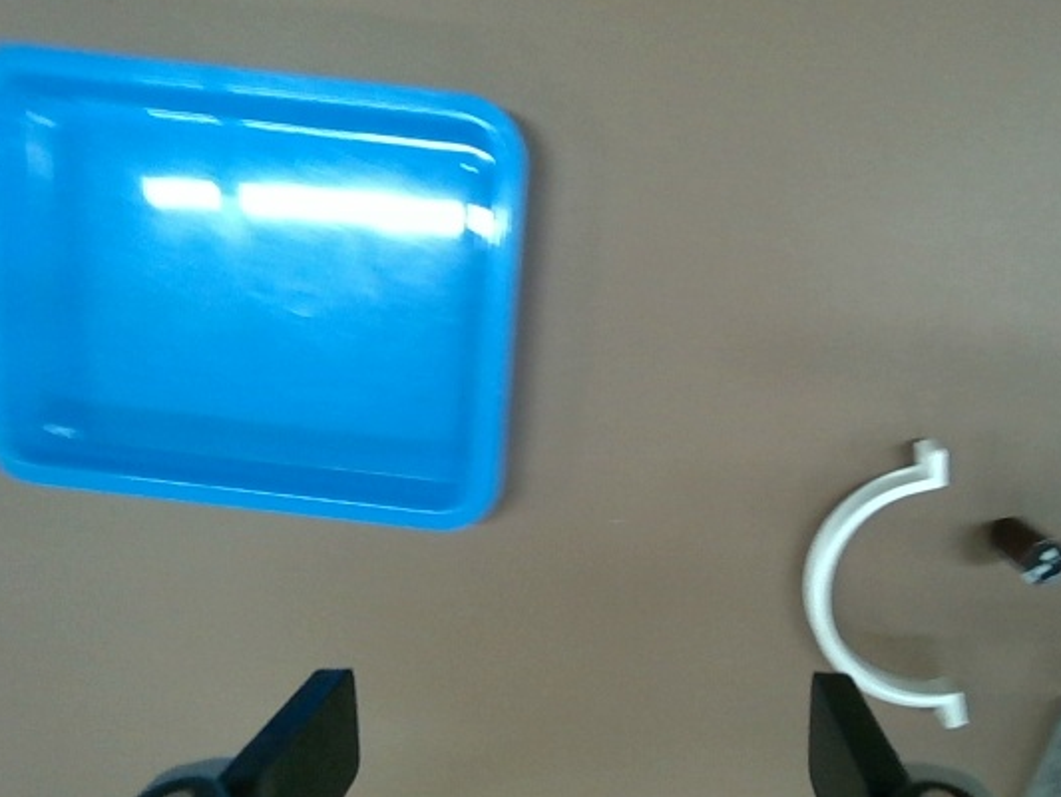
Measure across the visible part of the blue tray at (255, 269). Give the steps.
Actual span ≈ 26.1 cm
Edges: (221, 502), (266, 72)
Apparent span = √((266 - 221)² + (502 - 72)²) = 432 px
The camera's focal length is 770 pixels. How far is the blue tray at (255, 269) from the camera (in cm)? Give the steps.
Depth = focal length · actual span / apparent span = 770 · 26.1 / 432 = 46.5 cm
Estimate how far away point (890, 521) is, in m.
0.52
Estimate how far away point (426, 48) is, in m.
0.46
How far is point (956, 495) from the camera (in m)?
0.51
